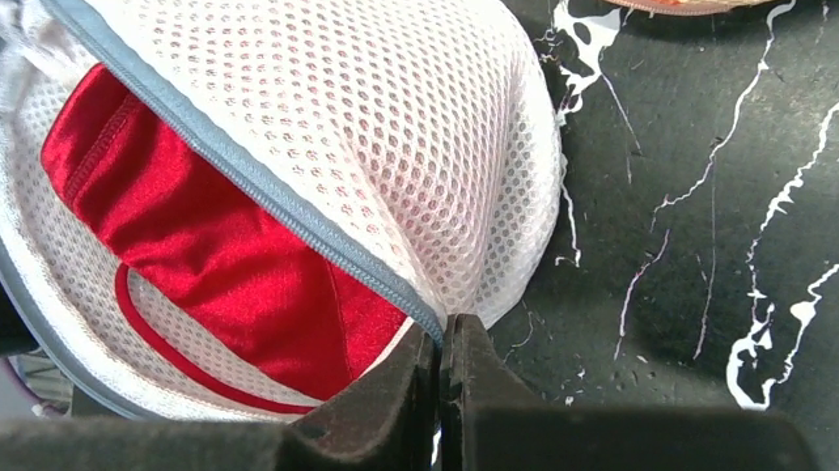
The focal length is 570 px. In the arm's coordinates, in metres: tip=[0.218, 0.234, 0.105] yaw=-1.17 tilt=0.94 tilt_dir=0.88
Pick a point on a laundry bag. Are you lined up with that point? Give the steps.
Laundry bag: pixel (263, 156)
Where the gripper would land if lowered vertically: (569, 288)
Offset right in the image ≈ -0.015 m
Offset up in the image ≈ 0.041 m
Image right, in the arm's axes = (cos(yaw), sin(yaw)) = (cos(-1.17), sin(-1.17)) = (0.390, -0.921)
Image up, in the arm's axes = (-sin(yaw), cos(yaw)) = (0.921, 0.390)
Move = offset right × image right + offset up × image up = -0.015 × (0.390, -0.921) + 0.041 × (0.921, 0.390) = (0.032, 0.030) m
Target = tip + move = (0.218, 0.234) + (0.032, 0.030) = (0.250, 0.264) m
Length of the move = √(0.032² + 0.030²) = 0.044 m
Lined up (within 0.02 m)? 0.044 ≥ 0.02, so no
